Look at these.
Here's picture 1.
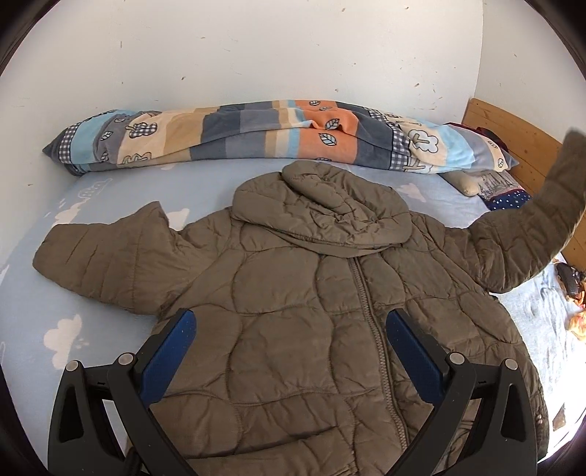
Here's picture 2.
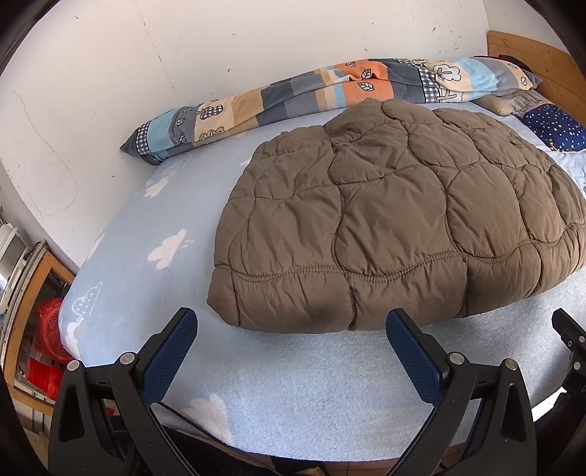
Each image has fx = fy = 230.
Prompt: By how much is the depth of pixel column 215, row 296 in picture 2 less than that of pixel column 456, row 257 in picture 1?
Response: 112 millimeters.

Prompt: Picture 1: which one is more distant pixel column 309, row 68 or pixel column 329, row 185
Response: Pixel column 309, row 68.

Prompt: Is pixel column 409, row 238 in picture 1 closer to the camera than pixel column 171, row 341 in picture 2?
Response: No.

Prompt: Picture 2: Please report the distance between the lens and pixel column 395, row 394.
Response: 152 millimeters.

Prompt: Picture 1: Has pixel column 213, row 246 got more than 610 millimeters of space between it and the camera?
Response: No.

